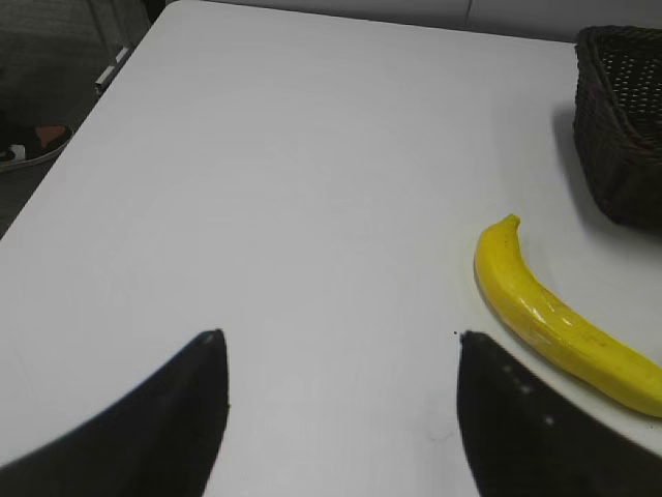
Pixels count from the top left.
**Question:** Suppose you drive the end effector forward by 0.09 meters. Would you still come up short of the yellow banana at x=560, y=317? Format: JSON
**Answer:** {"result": true}

**Question:** Figure out whether the yellow banana at x=560, y=317 lies left or right of the hand. Format: JSON
**Answer:** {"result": "right"}

